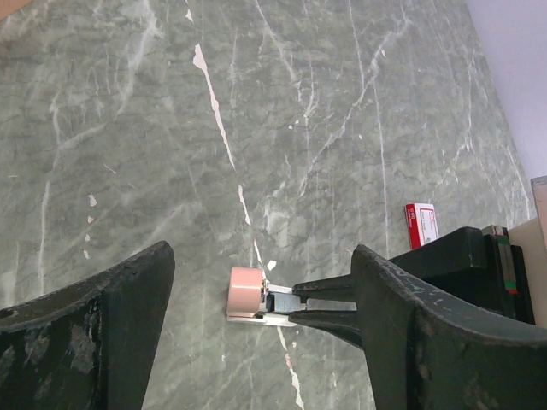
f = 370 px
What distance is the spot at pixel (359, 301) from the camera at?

13.3 centimetres

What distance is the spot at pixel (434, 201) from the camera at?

43.4 centimetres

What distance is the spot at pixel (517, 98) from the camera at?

68.3 centimetres

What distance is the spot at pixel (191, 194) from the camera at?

24.8 centimetres

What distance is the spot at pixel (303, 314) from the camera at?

23.9 centimetres

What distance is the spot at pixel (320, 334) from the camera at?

28.5 centimetres

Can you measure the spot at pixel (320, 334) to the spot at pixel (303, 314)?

5.7 centimetres

